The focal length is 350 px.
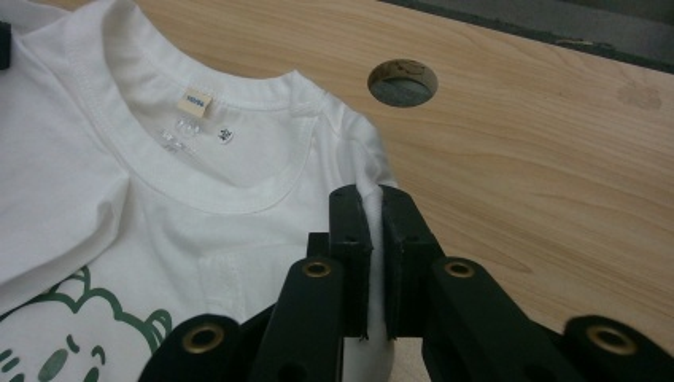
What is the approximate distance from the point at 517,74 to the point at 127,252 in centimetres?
26.7

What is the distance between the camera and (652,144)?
205 millimetres

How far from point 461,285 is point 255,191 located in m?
0.118

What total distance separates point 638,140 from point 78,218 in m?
0.316

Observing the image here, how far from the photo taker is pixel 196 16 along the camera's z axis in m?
0.305

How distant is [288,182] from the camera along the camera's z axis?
0.157 meters

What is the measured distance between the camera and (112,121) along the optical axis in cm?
17.3

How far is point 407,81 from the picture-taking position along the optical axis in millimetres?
253

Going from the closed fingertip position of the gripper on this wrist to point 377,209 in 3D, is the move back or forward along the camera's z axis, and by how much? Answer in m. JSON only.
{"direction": "back", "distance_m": 0.019}

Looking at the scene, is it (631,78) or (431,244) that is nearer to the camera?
(431,244)

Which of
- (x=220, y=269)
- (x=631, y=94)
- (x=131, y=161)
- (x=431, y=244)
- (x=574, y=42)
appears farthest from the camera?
(x=574, y=42)

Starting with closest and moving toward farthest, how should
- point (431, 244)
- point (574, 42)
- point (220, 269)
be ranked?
point (431, 244) < point (220, 269) < point (574, 42)

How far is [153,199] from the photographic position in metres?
0.172

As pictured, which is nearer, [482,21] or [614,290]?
[614,290]

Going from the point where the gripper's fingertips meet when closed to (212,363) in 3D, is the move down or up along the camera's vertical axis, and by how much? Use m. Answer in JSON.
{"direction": "down", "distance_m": 0.018}

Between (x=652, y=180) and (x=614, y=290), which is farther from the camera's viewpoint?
(x=652, y=180)

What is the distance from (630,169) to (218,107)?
23.3 centimetres

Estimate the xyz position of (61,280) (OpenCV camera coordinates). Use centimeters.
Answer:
(-13.3, 4.4, 16.6)

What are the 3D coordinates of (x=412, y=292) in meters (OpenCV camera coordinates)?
(0.016, 0.022, 0.074)

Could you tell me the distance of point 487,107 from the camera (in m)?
0.229

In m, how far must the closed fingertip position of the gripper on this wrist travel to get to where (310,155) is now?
0.048

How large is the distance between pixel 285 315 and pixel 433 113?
200 millimetres

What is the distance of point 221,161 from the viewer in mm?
173

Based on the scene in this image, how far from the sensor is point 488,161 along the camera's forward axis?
0.680 ft

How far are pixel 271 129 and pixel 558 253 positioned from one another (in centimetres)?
15.9

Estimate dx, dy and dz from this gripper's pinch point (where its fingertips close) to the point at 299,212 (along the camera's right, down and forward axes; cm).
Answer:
(-2.5, 0.3, 3.6)

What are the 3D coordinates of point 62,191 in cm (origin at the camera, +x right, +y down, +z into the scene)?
(-14.1, 0.1, 17.6)
